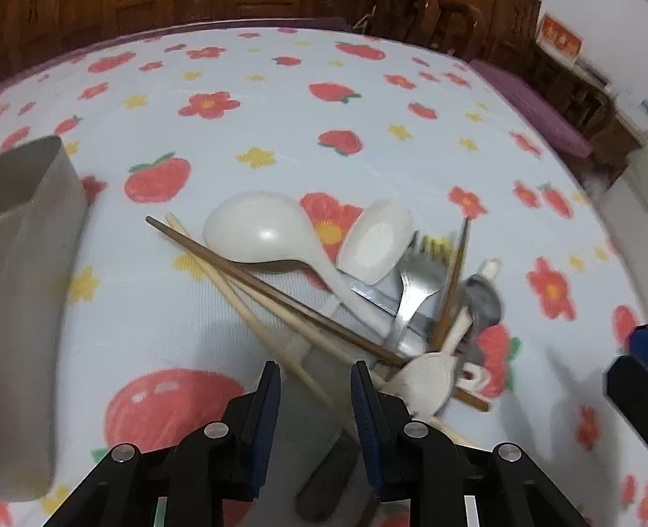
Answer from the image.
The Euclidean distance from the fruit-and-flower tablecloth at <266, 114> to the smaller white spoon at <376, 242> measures 0.162 meters.
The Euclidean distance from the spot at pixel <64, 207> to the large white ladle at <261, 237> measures 0.123 meters.
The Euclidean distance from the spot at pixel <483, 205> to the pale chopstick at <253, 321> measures 0.201 meters.
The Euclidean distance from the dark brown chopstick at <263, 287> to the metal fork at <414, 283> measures 0.078 meters.
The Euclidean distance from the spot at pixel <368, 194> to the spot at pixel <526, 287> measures 0.133 meters.
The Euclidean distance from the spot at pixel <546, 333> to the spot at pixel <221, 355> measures 0.207 meters.
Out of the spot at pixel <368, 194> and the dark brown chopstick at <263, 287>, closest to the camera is the dark brown chopstick at <263, 287>.
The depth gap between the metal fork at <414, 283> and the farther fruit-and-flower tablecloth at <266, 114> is 0.088 meters.
